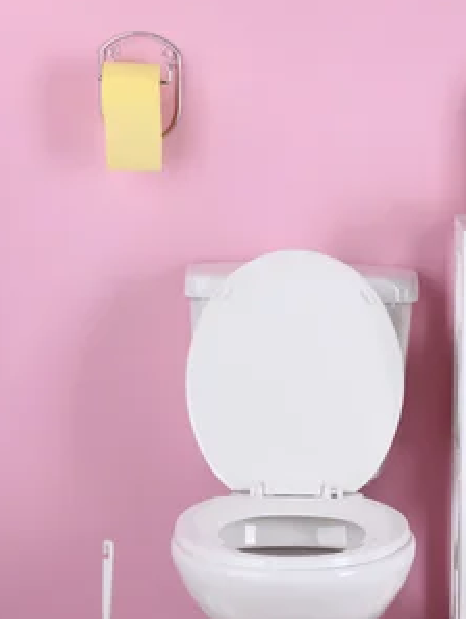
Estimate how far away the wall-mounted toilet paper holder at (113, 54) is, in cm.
304.9
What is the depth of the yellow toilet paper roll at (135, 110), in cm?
294.5
